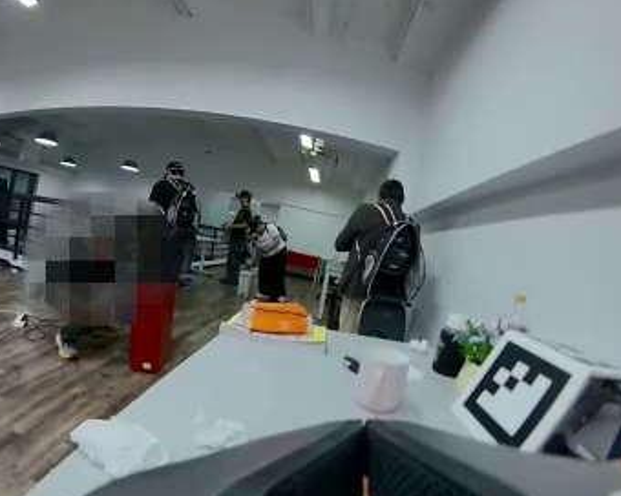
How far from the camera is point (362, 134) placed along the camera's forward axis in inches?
98.87

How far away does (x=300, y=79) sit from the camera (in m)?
2.537

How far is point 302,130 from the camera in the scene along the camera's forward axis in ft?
8.477

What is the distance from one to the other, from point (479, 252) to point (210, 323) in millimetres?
2373

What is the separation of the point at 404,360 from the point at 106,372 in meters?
1.815

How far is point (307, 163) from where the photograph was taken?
176.22 inches

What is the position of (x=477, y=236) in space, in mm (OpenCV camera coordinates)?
(930, -87, 1379)

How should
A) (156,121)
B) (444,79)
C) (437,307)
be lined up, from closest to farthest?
1. (437,307)
2. (444,79)
3. (156,121)

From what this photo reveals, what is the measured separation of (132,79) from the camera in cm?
257.2

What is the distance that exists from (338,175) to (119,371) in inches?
153.05

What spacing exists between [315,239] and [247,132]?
2083 millimetres

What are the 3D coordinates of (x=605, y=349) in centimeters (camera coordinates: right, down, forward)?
(82.3, 26.4, 47.8)

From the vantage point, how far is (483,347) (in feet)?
1.456

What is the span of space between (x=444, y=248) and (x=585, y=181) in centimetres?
111.3

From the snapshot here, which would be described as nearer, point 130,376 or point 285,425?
point 285,425

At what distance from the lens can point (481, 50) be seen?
1414 mm

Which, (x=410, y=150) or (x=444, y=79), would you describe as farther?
(x=410, y=150)

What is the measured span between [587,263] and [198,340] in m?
2.470

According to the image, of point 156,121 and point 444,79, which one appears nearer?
point 444,79

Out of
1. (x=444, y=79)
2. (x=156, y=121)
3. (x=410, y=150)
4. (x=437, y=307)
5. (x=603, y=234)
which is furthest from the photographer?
(x=156, y=121)

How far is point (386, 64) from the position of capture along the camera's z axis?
2527 mm

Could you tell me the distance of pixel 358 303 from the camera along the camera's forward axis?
1.443 meters

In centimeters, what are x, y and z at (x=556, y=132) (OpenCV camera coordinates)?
(82.2, -43.7, 70.8)
